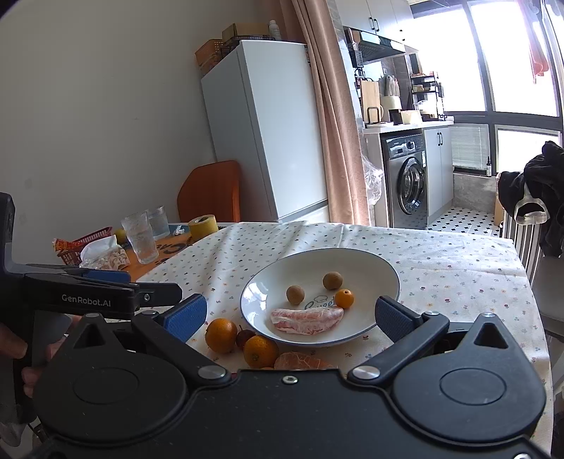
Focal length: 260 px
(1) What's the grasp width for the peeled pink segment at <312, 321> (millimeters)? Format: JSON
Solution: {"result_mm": 31}
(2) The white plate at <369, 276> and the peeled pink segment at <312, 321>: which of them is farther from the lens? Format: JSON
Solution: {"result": "white plate"}
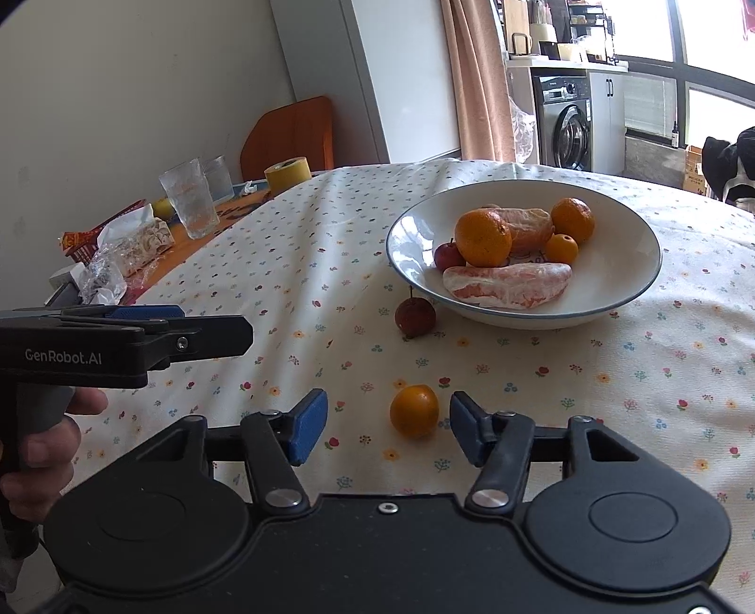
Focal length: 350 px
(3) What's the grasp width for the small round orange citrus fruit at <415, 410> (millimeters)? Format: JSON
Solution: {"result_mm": 24}
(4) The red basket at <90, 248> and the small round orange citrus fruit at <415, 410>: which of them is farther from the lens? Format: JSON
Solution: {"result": "red basket"}
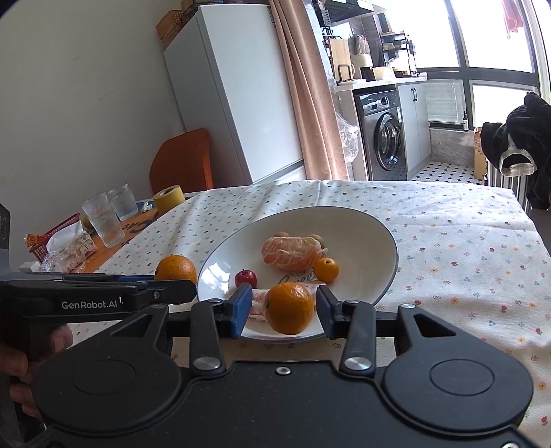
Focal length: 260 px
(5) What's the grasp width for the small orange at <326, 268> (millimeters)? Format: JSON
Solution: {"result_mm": 25}
